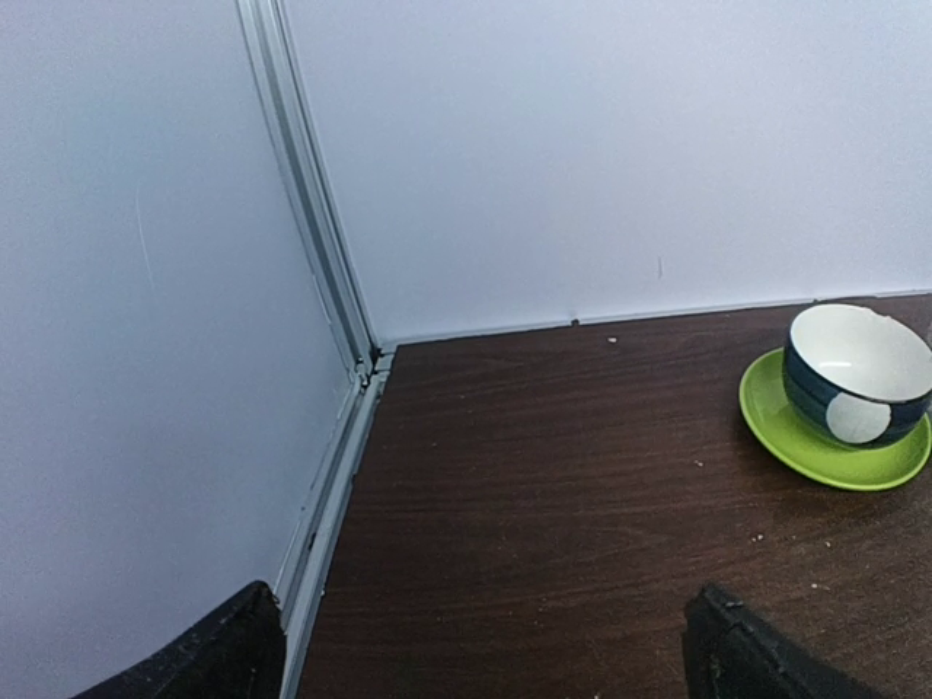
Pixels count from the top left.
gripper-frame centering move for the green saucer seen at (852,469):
9.2 inches right, 2.9 inches down
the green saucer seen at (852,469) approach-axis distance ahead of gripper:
5.3 inches
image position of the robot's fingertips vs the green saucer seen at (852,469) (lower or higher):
lower
